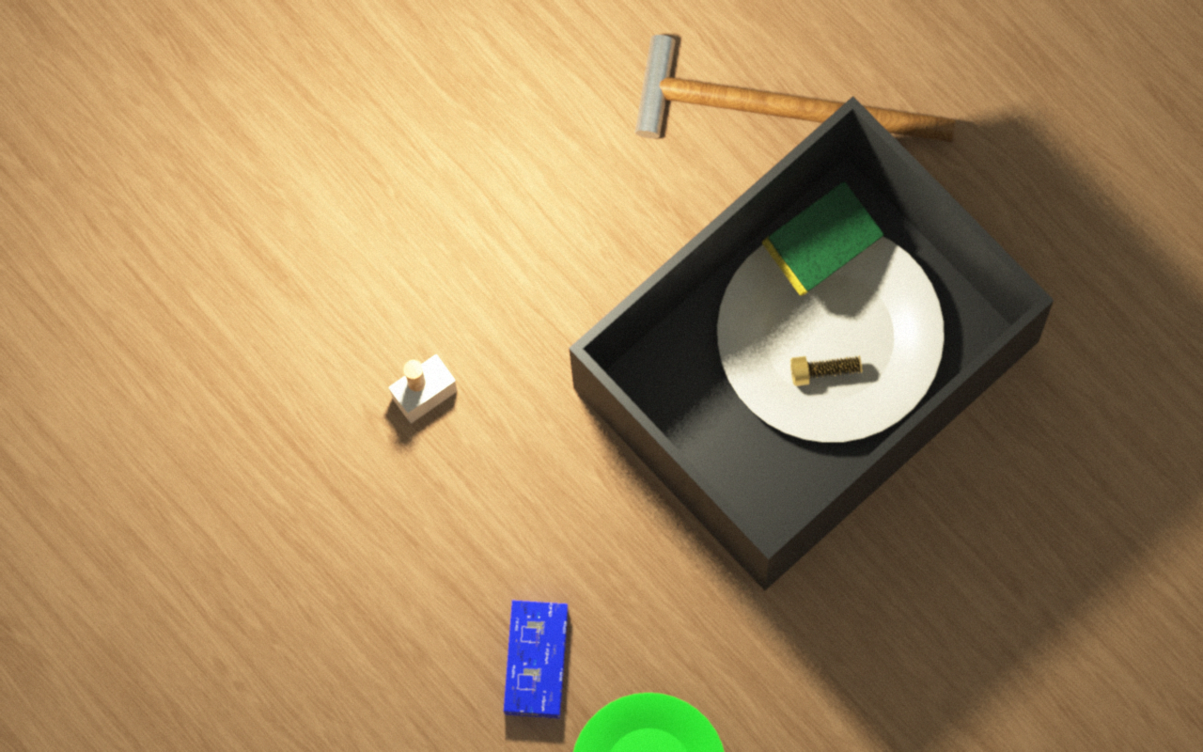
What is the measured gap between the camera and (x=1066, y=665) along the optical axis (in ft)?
13.16

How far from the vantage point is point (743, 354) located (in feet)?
13.39

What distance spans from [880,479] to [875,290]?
21.7cm

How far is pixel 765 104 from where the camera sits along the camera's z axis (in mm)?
4142

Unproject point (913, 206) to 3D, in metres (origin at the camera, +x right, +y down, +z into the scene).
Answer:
(0.332, -0.180, 4.068)

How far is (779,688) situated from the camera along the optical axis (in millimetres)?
4011

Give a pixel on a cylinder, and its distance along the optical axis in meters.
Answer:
(414, 375), 3.993 meters

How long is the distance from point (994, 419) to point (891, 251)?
211 millimetres

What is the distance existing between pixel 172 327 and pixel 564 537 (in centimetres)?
48.1

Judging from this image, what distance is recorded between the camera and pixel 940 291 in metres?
4.11

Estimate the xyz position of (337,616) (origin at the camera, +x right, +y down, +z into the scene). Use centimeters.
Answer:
(-27.8, 25.3, 403.9)

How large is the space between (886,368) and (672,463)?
0.975 feet

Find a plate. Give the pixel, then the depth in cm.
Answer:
(826, 325), 409.8 cm

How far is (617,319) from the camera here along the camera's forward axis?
3.94m

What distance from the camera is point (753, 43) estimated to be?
418.4cm

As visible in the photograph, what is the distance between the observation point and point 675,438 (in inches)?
160.44
